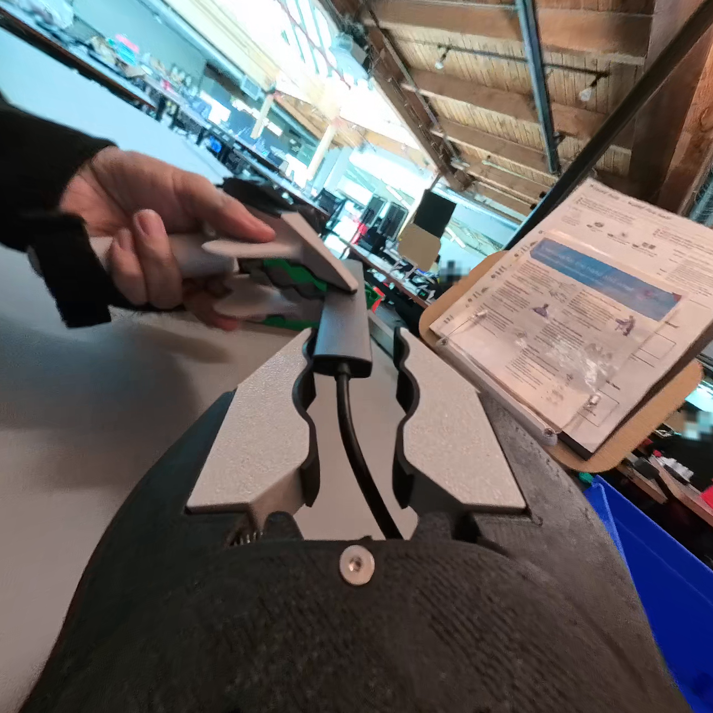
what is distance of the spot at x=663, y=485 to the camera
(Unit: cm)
143.0cm
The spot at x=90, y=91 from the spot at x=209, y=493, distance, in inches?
64.7in
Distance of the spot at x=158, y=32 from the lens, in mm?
4478mm
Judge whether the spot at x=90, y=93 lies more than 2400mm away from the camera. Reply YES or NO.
NO
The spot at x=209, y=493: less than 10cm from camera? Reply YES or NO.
YES
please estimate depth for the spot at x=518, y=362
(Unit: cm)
45.4cm
